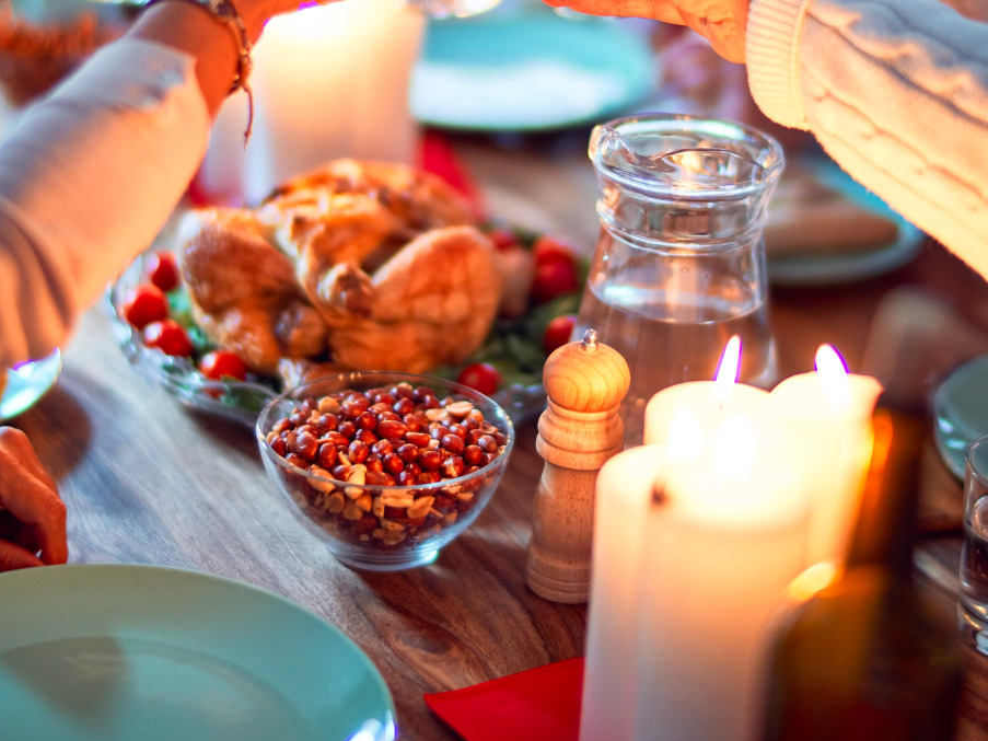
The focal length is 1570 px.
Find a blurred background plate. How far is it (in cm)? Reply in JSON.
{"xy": [530, 71], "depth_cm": 169.2}
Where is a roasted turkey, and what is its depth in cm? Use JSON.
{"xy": [344, 273], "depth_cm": 103.4}
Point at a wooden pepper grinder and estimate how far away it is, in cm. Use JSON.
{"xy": [572, 463], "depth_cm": 83.3}
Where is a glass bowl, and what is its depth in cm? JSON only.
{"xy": [384, 462], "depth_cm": 85.5}
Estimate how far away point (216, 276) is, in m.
1.065
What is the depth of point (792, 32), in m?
0.829
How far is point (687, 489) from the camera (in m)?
0.664
